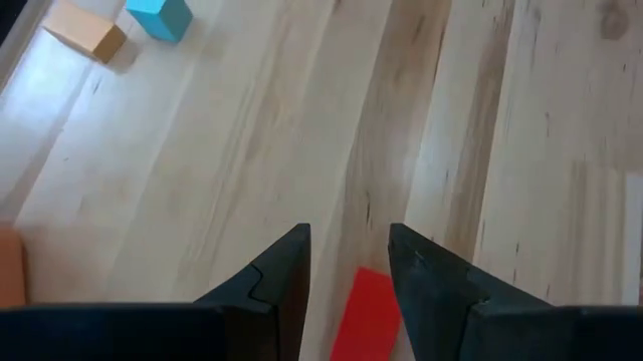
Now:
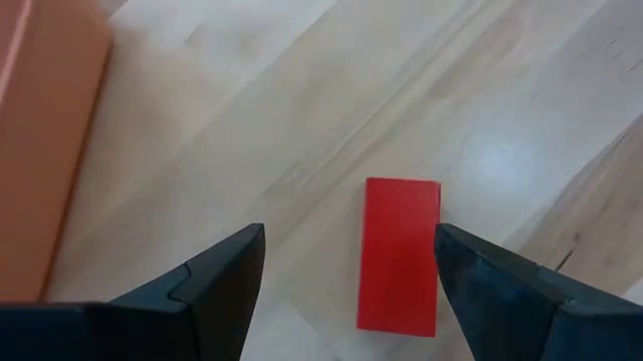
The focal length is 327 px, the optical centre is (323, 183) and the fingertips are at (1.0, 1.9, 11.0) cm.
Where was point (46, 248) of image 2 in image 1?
out of view
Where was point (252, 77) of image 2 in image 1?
[134, 210]
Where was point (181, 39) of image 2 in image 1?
[73, 213]
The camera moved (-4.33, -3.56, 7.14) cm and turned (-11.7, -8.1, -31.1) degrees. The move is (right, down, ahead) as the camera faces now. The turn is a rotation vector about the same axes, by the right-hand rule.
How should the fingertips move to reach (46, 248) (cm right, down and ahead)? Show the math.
Match in image 1: out of view, so can't triangulate
Depth ≈ 15.2 cm
Right of the camera ≈ -13.1 cm
Down from the camera ≈ 3.1 cm
From the fingertips = (right, down, depth) − fingertips = (-13.1, 3.1, 15.2) − (1.0, 1.9, 11.0) = (-14.1, 1.2, 4.2) cm
If I closed now, would that point be between the fingertips? no
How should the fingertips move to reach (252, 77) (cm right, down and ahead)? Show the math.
Match in image 1: (134, 210)
Lens distortion: small
Without the rotation = (134, 210) rotated by (11.7, 8.1, 31.1) degrees = (214, 60)
Disparity in x = 214 − 252 = -38 px
Pixels from centre = 214 − 323 = -109 px
Depth = (focal length × move right − pixels from centre × move ahead) / disparity = (327 × (-4.33) − (-109) × 7.14) / (-38) = (-1415.91 − (-778.26)) / (-38) = -637.65 / (-38) = 16.8 cm
Right of the camera = (x − centre x) × depth / focal length = (252 − 323) × 16.8 / 327 = -3.6 cm
Down from the camera = (y − centre y) × depth / focal length = (77 − 183) × 16.8 / 327 = -5.4 cm
From the fingertips = (right, down, depth) − fingertips = (-3.6, -5.4, 16.8) − (1.0, 1.9, 11.0) = (-4.6, -7.3, 5.8) cm
If I closed now, would that point be between the fingertips? no
